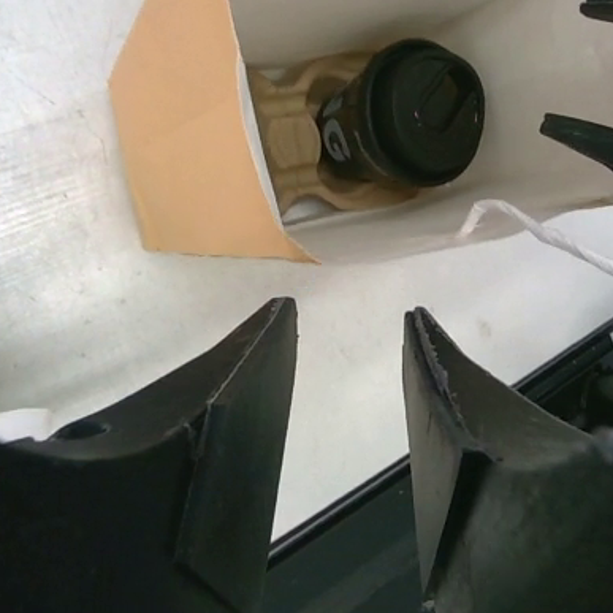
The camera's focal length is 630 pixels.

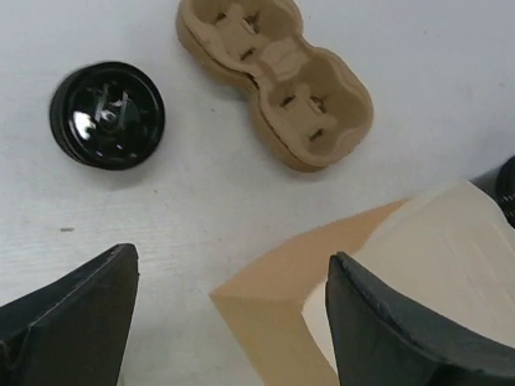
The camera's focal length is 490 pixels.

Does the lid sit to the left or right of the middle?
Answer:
left
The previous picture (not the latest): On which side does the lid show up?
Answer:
right
